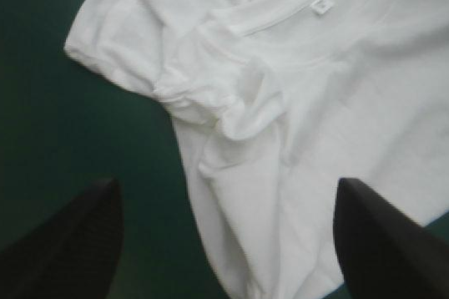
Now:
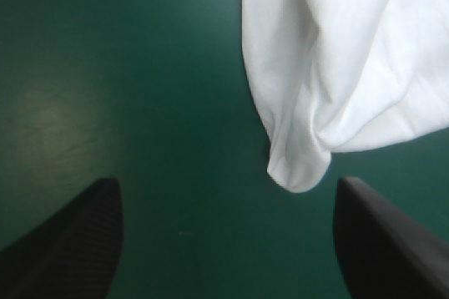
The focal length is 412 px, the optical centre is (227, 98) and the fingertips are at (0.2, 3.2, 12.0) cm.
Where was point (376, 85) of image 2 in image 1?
[296, 263]
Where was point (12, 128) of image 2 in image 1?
out of view
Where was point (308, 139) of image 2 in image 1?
out of view
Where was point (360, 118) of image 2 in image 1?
[290, 292]
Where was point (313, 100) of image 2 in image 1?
[255, 293]
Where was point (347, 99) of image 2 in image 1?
[277, 284]
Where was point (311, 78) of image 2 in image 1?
[249, 279]
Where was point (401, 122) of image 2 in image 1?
[326, 277]
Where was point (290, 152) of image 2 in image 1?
out of view
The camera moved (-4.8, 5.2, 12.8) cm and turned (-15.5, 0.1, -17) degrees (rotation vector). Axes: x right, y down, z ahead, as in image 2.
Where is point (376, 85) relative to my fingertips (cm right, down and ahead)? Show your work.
Match in image 1: (296, 263)
Lens distortion: small
Corrected for the turn = (296, 263) rotated by (15.5, -0.1, 17) degrees = (259, 157)
Disparity in x = 259 − 376 = -117 px
Pixels from centre = 259 − 227 = 32 px
Depth = (focal length × move right − pixels from centre × move ahead) / disparity = (412 × (-4.8) − 32 × 12.8) / (-117) = (-1977.6 − 409.6) / (-117) = -2387.2 / (-117) = 20.4 cm
Right of the camera = (x − centre x) × depth / focal length = (376 − 227) × 20.4 / 412 = 7.4 cm
Down from the camera = (y − centre y) × depth / focal length = (85 − 98) × 20.4 / 412 = -0.6 cm
From the fingertips = (right, down, depth) − fingertips = (7.4, -0.6, 20.4) − (0.2, 3.2, 12.0) = (7.2, -3.8, 8.4) cm
Between the fingers? no
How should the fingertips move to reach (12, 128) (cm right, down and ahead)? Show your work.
Match in image 1: out of view, so can't triangulate
Estimated depth ≈ 22.2 cm
Right of the camera ≈ -11.4 cm
Down from the camera ≈ 1.6 cm
From the fingertips = (right, down, depth) − fingertips = (-11.4, 1.6, 22.2) − (0.2, 3.2, 12.0) = (-11.6, -1.6, 10.2) cm
Between the fingers? no
